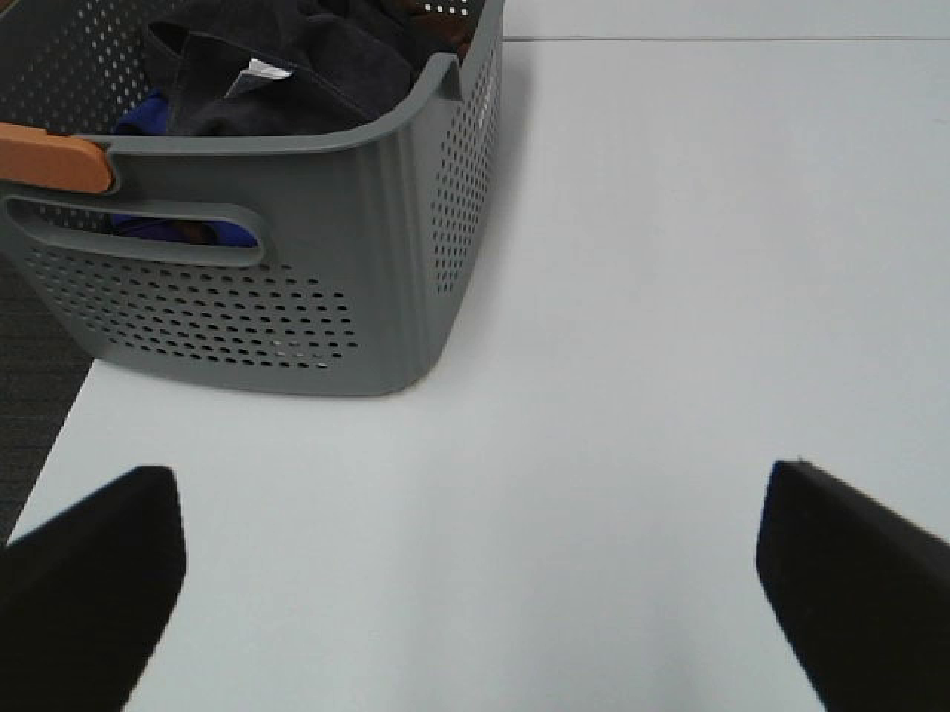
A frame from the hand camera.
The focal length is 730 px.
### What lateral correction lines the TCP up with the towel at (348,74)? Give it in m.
0.078 meters left.

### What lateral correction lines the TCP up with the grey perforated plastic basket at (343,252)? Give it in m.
0.056 meters left.

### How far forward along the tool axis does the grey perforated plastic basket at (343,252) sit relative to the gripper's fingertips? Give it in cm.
22.7 centimeters.

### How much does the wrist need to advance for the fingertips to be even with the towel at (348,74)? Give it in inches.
16.6 inches.

